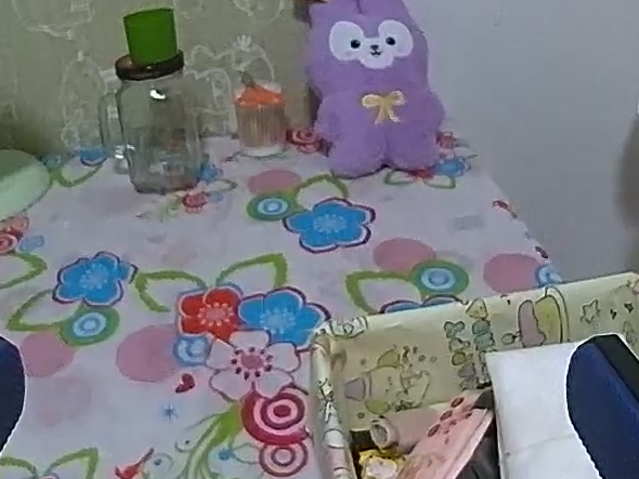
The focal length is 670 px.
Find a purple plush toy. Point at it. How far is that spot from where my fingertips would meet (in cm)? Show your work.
Where the fingertips would meet: at (299, 336), depth ≈ 12.9 cm
Purple plush toy: at (381, 82), depth ≈ 69.8 cm
Forward = object depth - fingertip depth = 69.8 - 12.9 = 56.9 cm
Right of the fingertips ≈ 9.2 cm
Down from the fingertips ≈ -11.0 cm
Total distance = √(forward² + right² + down²) = √(56.9² + 9.2² + (-11.0)²) = 58.7 cm
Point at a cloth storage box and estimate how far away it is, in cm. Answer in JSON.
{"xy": [527, 326], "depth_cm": 34.9}
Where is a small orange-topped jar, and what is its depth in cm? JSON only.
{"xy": [262, 115], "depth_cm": 73.8}
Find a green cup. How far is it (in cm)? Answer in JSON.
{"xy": [151, 36], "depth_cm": 64.8}
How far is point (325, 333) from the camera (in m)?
0.337
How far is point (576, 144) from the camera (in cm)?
89.1
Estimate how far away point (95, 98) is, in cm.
80.8
